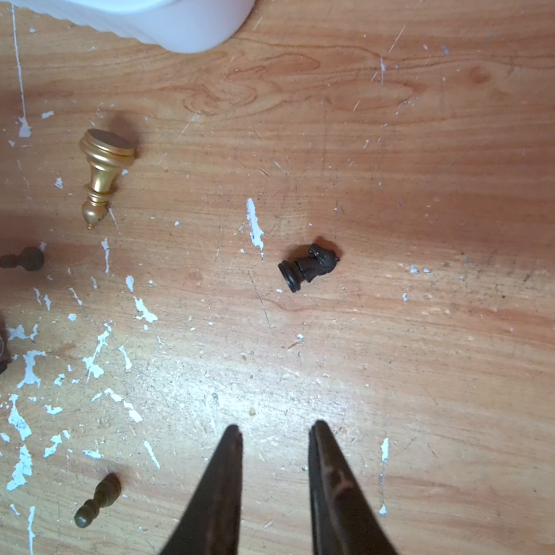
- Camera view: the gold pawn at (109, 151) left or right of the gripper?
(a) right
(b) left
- b
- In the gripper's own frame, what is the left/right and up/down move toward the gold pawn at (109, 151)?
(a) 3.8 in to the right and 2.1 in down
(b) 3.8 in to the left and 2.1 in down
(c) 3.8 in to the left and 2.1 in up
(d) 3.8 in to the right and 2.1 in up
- c
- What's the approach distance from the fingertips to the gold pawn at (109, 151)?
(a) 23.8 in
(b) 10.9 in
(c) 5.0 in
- c
